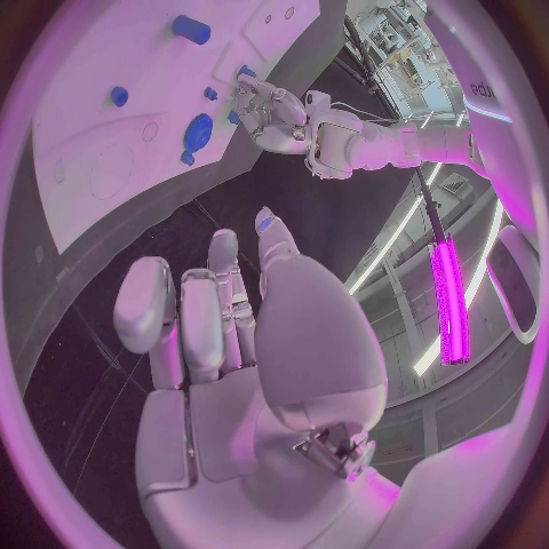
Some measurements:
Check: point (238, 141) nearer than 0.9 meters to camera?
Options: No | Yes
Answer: Yes
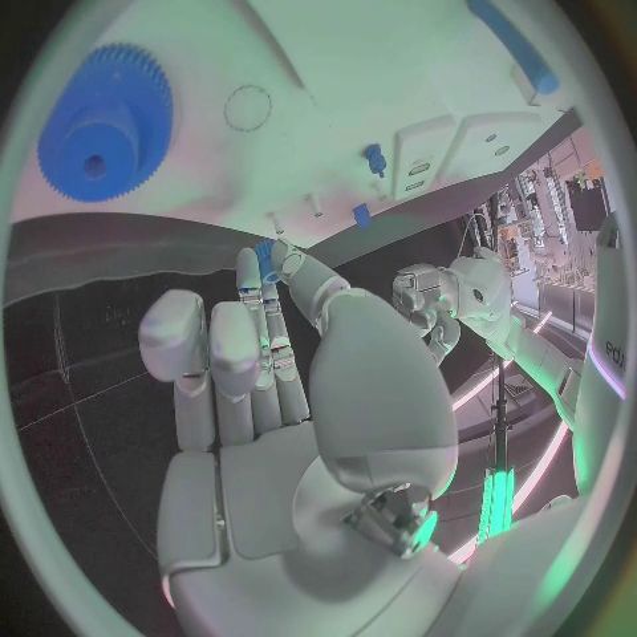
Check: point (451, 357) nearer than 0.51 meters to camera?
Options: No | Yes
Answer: No
